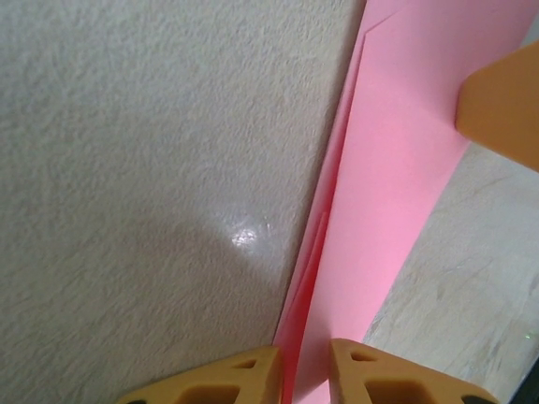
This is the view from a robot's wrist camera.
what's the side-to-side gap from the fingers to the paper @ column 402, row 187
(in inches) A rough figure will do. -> Right 1in
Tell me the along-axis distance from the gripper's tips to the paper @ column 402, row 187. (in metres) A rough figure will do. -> 0.03m
